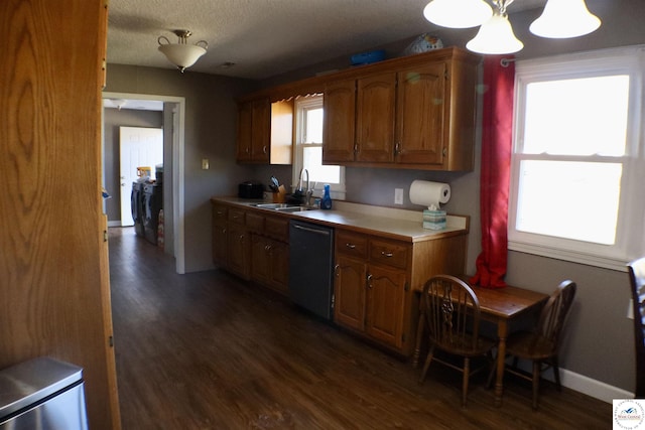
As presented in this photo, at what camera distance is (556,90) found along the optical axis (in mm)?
2691

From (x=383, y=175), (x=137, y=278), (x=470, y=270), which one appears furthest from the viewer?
(x=137, y=278)

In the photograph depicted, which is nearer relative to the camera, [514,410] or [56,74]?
[56,74]

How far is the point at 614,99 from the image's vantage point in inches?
97.0

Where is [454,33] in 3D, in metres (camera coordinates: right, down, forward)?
(0.93, -1.28, 3.13)

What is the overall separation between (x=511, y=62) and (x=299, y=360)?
236 cm

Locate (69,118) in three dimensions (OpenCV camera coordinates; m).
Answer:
(-0.85, -0.32, 1.48)

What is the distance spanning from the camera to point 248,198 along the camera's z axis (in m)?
5.14

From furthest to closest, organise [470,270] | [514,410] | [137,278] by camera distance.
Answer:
1. [137,278]
2. [470,270]
3. [514,410]

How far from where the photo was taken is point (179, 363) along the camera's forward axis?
9.55 feet

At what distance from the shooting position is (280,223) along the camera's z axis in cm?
397

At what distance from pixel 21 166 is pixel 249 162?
3717 millimetres

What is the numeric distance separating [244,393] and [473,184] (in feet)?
6.60

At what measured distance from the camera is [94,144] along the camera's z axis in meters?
1.53

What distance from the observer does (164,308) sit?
3936 mm

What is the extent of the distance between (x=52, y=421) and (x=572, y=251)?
2666 mm

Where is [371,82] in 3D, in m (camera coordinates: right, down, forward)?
(0.37, -1.01, 3.35)

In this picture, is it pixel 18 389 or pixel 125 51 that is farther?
pixel 125 51

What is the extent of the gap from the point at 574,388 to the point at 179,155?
168 inches

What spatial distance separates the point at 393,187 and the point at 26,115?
2706mm

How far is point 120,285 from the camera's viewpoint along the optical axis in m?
4.61

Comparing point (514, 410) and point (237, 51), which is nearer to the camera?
point (514, 410)

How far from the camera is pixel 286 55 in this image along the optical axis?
165 inches
